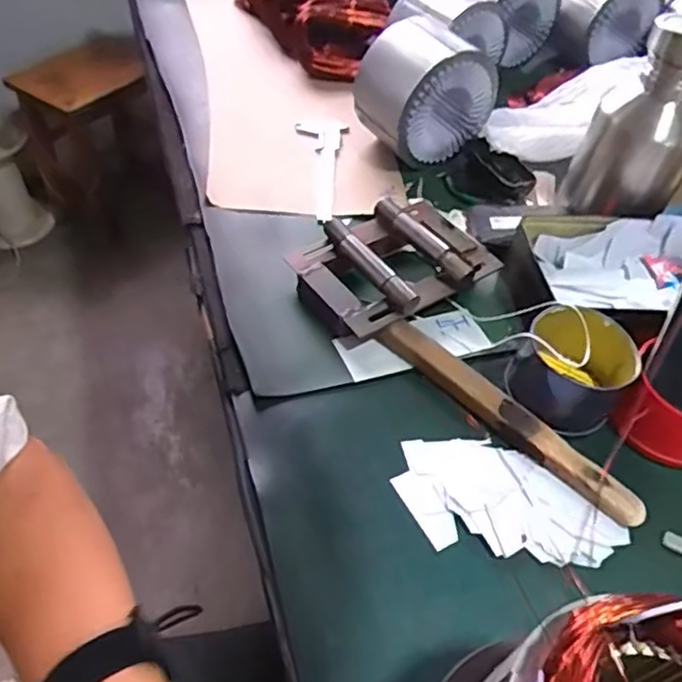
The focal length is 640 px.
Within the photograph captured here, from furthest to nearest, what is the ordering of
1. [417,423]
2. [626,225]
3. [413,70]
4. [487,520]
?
[413,70]
[626,225]
[417,423]
[487,520]

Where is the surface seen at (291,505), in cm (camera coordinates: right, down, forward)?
(-4.0, 13.3, 51.8)

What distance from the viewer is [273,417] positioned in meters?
0.569

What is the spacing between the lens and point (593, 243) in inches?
28.16

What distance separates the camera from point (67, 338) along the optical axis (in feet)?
5.423

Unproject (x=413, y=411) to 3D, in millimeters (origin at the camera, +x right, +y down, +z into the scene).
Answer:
(67, 65, 590)

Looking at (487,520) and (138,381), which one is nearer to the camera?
(487,520)

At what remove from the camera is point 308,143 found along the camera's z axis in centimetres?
87.0

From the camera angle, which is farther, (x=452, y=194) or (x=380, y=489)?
(x=452, y=194)

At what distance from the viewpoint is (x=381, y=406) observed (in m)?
0.591

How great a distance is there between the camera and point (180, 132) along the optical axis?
2.785 ft

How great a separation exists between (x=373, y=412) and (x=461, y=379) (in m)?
0.088

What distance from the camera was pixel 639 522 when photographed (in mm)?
529

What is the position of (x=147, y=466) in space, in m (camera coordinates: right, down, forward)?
(-0.417, 0.271, 1.384)

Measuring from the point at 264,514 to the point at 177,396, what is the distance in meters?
1.018

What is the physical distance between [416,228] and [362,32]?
496mm

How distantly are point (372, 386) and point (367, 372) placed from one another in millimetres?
15

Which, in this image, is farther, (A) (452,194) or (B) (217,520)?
(B) (217,520)

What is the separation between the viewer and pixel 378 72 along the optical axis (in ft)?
2.686

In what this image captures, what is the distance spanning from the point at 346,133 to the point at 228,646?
0.656 meters

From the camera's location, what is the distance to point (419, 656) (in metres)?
0.439

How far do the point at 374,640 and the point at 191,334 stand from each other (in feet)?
4.893

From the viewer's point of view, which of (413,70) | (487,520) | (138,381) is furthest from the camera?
(138,381)
